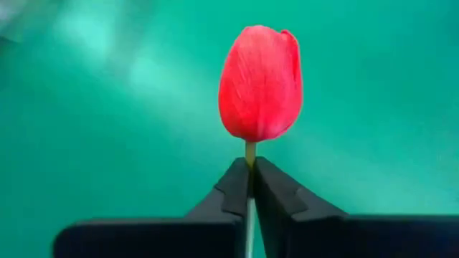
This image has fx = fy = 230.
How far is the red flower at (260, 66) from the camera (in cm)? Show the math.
Actual size ≈ 4.7 cm
Opposite edges: (260, 26), (260, 140)
Size in the image = 140 − 26 = 114 px
Distance from the camera = focal length × actual size / size in the image = 230 × 4.7 / 114 = 9.5 cm
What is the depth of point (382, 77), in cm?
18.0
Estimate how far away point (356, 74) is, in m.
0.186
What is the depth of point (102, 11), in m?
0.286
